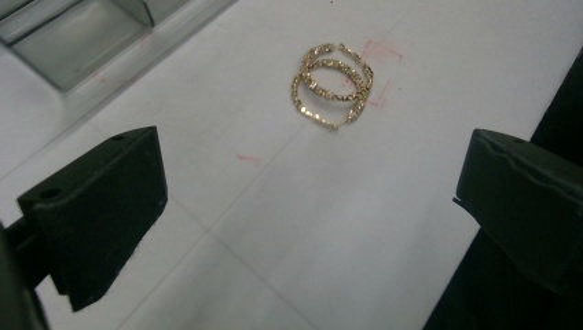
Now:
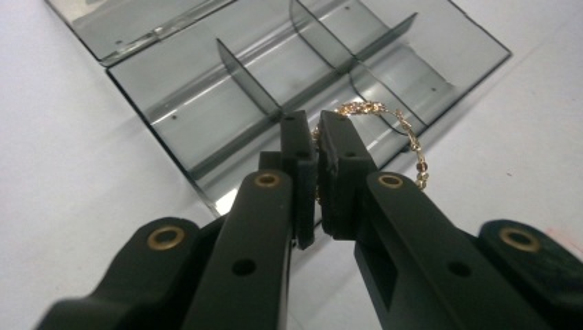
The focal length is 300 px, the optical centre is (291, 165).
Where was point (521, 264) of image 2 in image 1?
on the gripper
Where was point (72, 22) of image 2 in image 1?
out of view
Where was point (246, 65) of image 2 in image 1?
out of view
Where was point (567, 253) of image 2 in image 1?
on the gripper
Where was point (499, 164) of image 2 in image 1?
out of view
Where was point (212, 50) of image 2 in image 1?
out of view
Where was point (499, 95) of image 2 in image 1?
out of view
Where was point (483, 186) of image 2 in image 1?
[304, 13]
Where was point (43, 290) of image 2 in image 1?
out of view
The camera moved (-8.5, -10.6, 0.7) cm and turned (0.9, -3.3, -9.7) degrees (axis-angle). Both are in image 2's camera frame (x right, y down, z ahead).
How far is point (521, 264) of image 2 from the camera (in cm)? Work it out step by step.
In image 1: it moves with the camera, so can't triangulate
Depth ~ 5.6 cm
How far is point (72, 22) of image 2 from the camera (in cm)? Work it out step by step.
In image 1: out of view, so can't triangulate
Depth ~ 19.8 cm
